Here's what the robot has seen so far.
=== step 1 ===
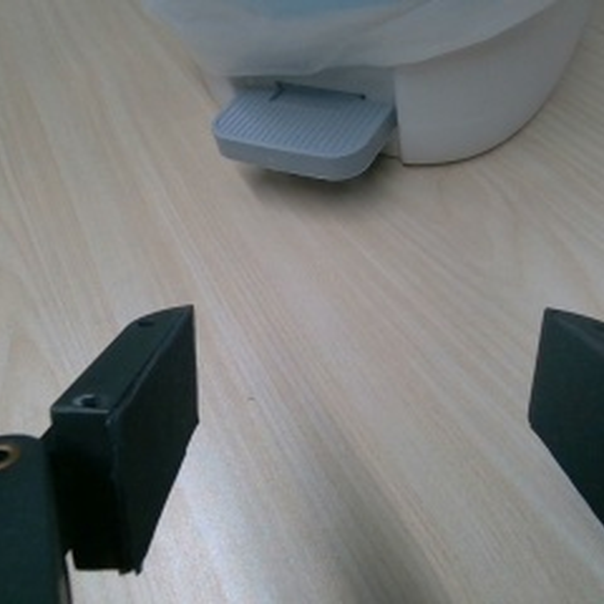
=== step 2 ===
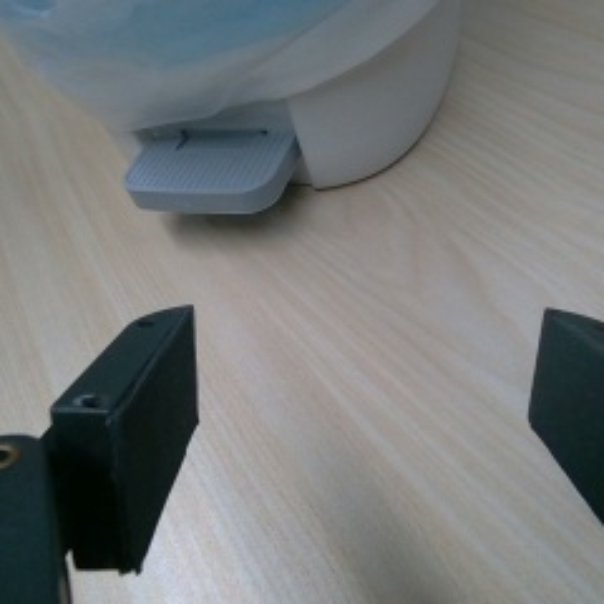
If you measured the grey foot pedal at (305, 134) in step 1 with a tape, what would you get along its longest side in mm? It measures roughly 67 millimetres.
